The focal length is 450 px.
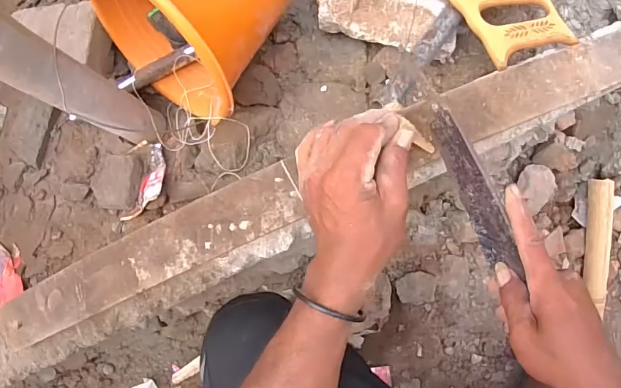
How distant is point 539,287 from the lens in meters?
0.296

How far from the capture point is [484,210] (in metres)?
0.350

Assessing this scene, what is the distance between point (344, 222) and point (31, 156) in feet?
1.824

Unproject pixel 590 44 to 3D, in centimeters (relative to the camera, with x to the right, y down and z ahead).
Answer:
(30.0, -17.0, 40.1)

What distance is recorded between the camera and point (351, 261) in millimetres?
333

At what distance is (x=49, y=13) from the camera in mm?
534

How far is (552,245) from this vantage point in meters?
0.721

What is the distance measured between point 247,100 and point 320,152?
292 millimetres

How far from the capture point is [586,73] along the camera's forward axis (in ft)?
1.302

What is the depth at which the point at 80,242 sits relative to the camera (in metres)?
0.614

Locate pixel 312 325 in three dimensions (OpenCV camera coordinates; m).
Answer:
(0.001, 0.101, 0.337)

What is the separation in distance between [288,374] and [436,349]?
17.87 inches

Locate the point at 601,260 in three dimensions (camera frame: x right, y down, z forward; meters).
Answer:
(0.533, 0.111, 0.692)

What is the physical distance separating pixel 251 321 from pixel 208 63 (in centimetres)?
26.0

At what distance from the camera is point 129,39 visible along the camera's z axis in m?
0.573

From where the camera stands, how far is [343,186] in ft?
1.043
